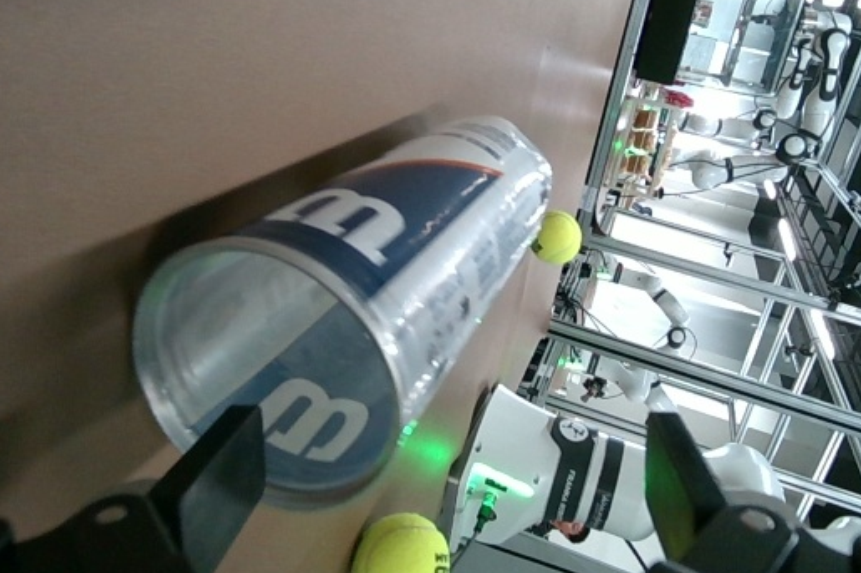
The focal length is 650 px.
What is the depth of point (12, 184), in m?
0.122
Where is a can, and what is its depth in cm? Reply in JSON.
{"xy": [382, 266], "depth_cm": 16.3}
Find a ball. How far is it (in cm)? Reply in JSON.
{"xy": [403, 555], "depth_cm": 42.2}
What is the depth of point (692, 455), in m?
0.127
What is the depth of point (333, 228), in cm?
16.6
